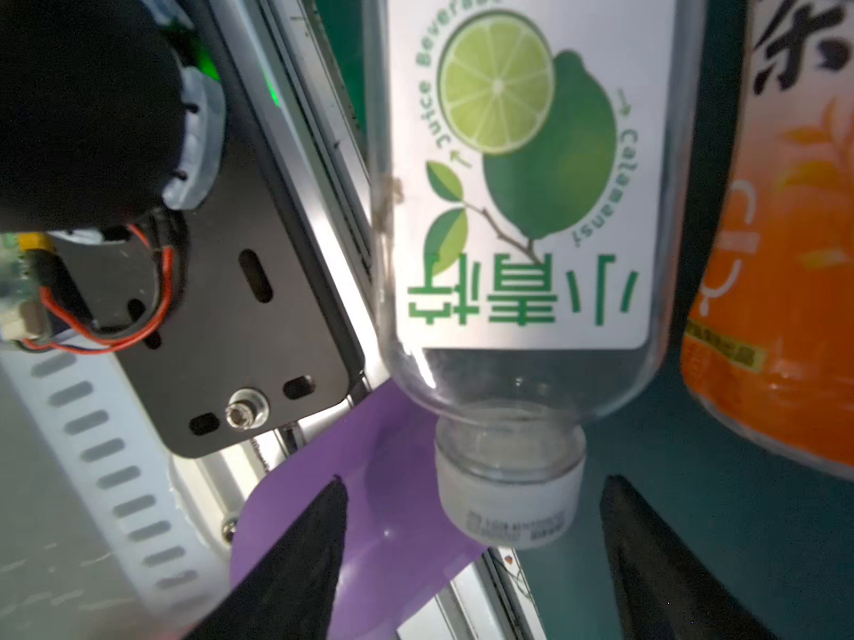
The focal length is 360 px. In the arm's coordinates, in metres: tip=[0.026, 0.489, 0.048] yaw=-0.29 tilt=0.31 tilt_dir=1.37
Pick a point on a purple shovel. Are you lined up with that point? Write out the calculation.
Purple shovel: at (370, 481)
Spot straight below the gripper: (457, 503)
Error right in the image ≈ -0.029 m
Error up in the image ≈ -0.009 m (measured in the arm's xy plane; from this camera angle, the point appears above the landing spot)
Image right, in the arm's axes = (cos(yaw), sin(yaw)) = (cos(-0.29), sin(-0.29)) = (0.958, -0.286)
Image up, in the arm's axes = (-sin(yaw), cos(yaw)) = (0.286, 0.958)
Move = error right × image right + error up × image up = -0.029 × (0.958, -0.286) + (-0.009) × (0.286, 0.958) = (-0.030, 0.000) m
Goal = tip + move = (0.026, 0.489) + (-0.030, 0.000) = (-0.004, 0.489) m
Length of the move = √((-0.030)² + 0.000²) = 0.030 m
Lined up (within 0.02 m)? 0.030 ≥ 0.02, so no
